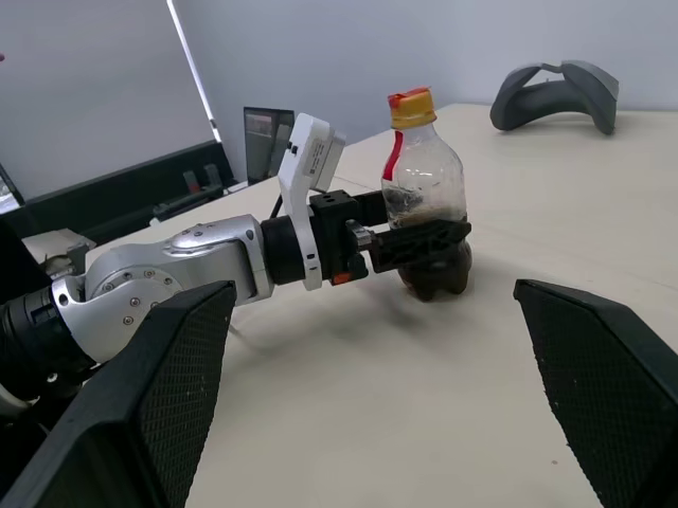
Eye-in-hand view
xyz of the bottle relative to the camera, in cm, axes x forward, y left, z up.
(28.9, -6.4, 5.1)
Assuming the axes x forward, y left, z up, what is the location of the red strip in cm relative to the camera?
(29.7, -4.6, 7.0)
